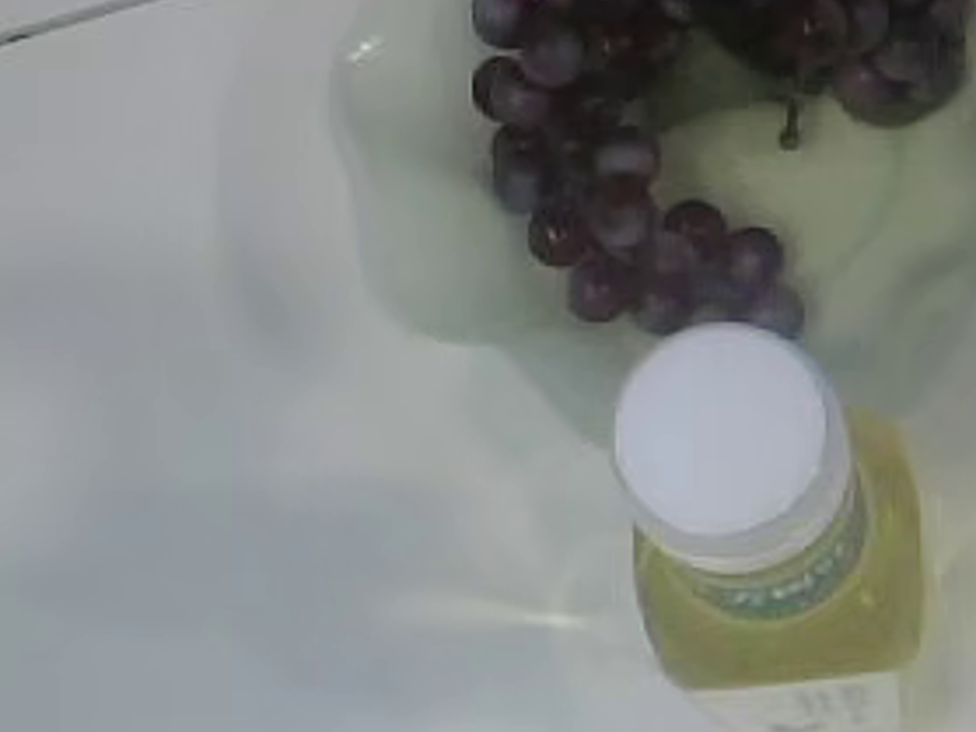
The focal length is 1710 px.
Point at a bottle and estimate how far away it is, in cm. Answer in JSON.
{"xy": [774, 499], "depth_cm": 28.5}
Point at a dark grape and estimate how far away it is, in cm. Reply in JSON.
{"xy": [501, 8], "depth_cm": 48.5}
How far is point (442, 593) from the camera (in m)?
0.510
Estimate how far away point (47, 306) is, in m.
0.557
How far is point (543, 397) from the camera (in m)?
0.518
